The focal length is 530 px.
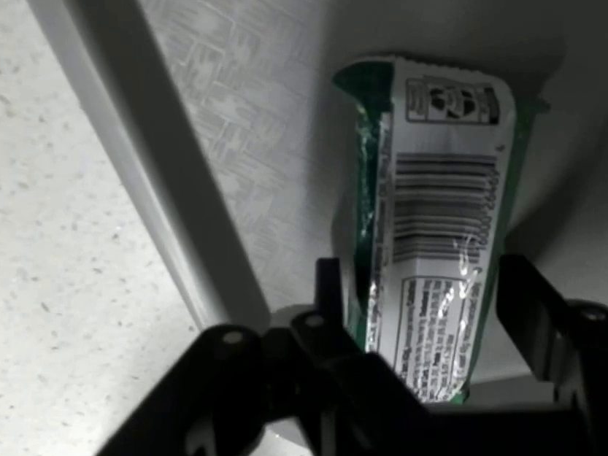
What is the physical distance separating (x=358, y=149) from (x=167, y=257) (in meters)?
0.067

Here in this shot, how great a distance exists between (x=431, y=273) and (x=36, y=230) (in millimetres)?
132

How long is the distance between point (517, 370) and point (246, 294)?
0.105 m

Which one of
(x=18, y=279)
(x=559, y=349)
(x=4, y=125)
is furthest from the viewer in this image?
(x=18, y=279)

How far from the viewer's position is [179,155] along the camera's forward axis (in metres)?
0.156

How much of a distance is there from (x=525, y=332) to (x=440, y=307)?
26mm

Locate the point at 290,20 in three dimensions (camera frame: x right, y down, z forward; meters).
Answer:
(-0.004, -0.055, 0.141)

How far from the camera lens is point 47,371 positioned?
0.218 meters

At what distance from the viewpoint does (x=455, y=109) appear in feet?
0.423

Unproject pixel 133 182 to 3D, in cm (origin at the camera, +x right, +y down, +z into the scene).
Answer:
(-4.8, -1.3, 15.1)

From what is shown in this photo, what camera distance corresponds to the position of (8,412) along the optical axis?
23.2cm

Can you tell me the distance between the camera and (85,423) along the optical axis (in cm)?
23.3

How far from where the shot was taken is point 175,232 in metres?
0.158

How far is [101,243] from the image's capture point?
0.608 ft

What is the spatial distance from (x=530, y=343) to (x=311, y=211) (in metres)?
0.074

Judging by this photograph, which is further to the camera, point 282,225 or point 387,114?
point 282,225

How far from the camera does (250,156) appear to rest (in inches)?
6.37

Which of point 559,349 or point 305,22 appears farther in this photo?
point 305,22

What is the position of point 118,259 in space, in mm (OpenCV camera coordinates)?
(-64, 11, 188)

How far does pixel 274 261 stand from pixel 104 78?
77 millimetres

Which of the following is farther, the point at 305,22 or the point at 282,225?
the point at 282,225

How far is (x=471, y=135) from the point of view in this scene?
0.425 ft

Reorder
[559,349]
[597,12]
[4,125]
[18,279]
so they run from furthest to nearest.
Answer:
[18,279] > [4,125] > [597,12] > [559,349]
